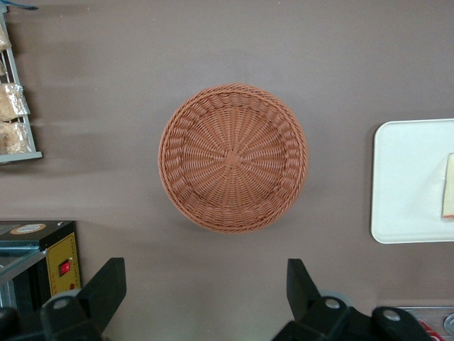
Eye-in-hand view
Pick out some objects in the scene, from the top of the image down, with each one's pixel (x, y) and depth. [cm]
plastic-wrapped bread: [13, 104], 54.0 cm
plastic-wrapped bread: [13, 137], 55.0 cm
white tray: [411, 157], 57.5 cm
round wicker basket: [233, 158], 57.6 cm

